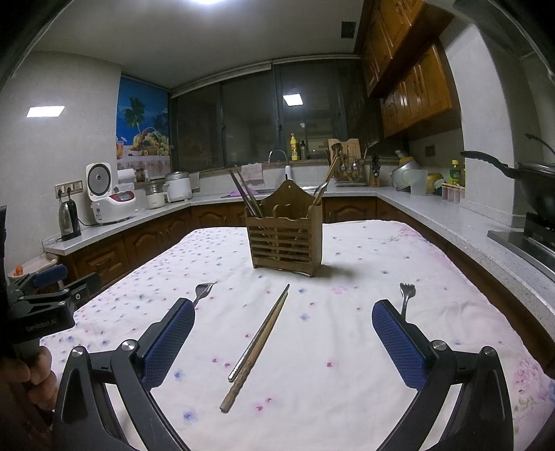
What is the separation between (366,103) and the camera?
1.70m

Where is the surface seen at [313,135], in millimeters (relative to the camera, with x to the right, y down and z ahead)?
(308, -1008, 1918)

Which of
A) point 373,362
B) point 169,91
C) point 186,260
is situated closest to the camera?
point 373,362

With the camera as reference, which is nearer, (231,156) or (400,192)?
(400,192)

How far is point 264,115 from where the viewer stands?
6.449ft

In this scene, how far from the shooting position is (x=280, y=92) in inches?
73.18

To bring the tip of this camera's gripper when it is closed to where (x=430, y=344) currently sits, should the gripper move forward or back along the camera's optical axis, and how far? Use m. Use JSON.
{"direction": "back", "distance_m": 0.070}

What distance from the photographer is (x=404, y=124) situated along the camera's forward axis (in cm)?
118.3

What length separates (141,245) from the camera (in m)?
1.11

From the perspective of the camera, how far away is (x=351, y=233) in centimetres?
63.4

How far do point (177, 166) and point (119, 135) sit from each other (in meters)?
0.92

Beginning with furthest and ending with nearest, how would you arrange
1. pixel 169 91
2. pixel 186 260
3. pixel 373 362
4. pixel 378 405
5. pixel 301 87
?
pixel 169 91 > pixel 301 87 > pixel 186 260 > pixel 373 362 > pixel 378 405

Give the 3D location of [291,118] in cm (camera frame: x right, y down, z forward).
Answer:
(9.6, -121.1, 191.8)

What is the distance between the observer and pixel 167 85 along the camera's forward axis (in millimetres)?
1833

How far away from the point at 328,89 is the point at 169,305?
2265 mm

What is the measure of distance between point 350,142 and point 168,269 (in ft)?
5.73

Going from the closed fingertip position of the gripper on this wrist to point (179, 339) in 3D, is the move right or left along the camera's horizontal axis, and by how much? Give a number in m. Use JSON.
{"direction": "left", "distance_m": 0.049}

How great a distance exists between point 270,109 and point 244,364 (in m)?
2.27

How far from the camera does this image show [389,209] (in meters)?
1.03

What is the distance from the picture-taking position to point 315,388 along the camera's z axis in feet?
0.57

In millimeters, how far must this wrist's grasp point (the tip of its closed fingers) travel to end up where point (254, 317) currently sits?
192

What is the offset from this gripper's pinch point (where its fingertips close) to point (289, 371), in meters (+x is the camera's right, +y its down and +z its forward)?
(0.007, 0.107, 0.070)

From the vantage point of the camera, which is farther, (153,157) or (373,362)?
(153,157)

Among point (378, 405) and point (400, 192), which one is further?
point (400, 192)

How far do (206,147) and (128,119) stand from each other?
0.98m

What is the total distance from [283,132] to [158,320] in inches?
81.79

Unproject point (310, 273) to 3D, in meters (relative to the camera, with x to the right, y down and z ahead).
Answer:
(0.056, 0.069, 0.412)
